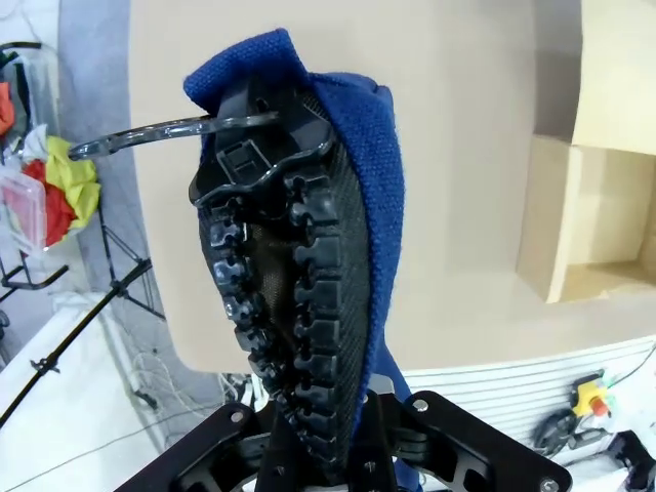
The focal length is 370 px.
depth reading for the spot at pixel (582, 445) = 0.791m
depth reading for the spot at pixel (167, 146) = 0.379m
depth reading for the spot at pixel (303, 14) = 0.325m
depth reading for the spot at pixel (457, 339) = 0.488m
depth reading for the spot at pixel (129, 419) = 1.473m
